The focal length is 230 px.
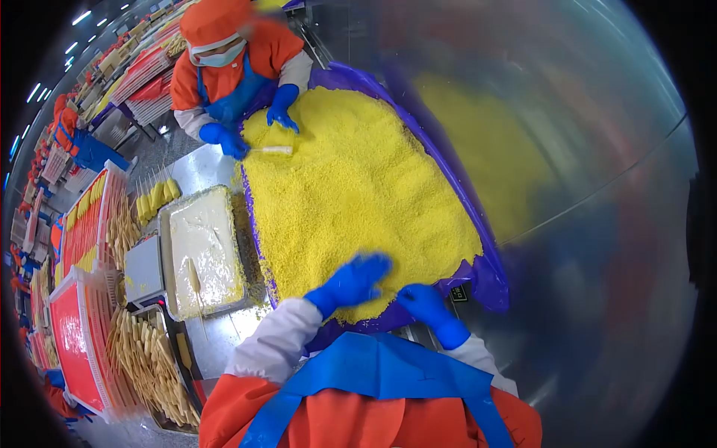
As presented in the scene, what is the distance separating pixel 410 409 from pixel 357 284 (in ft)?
1.020

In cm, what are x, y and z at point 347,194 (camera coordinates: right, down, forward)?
(-1.9, -9.8, 62.9)

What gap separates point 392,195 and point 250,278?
47.9 centimetres

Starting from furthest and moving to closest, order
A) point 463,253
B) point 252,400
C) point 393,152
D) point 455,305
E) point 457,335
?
point 455,305, point 393,152, point 463,253, point 457,335, point 252,400

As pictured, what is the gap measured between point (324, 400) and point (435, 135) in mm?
727

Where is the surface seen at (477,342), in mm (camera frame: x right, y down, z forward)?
(260, 239, 393)

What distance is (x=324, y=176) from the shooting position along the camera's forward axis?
0.633 m

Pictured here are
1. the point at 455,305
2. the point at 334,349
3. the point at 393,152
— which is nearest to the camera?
the point at 334,349

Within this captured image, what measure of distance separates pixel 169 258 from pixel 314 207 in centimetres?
51.8

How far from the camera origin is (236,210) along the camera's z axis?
0.698 m

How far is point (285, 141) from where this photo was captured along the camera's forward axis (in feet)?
2.268

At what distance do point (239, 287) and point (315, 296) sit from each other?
0.243 metres

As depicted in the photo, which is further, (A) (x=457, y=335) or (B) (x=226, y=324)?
(B) (x=226, y=324)

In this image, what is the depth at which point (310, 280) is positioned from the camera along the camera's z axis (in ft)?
1.900

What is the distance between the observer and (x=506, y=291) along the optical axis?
1.671 ft

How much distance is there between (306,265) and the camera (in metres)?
0.602

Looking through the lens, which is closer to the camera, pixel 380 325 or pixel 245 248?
pixel 380 325

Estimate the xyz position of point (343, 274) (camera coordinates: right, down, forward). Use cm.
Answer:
(-2.7, 10.2, 51.9)

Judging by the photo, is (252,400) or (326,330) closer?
(252,400)

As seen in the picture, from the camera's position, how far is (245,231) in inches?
26.73

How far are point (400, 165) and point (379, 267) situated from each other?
316 mm

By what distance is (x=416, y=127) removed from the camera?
653 mm

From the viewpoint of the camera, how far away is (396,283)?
56.3 cm
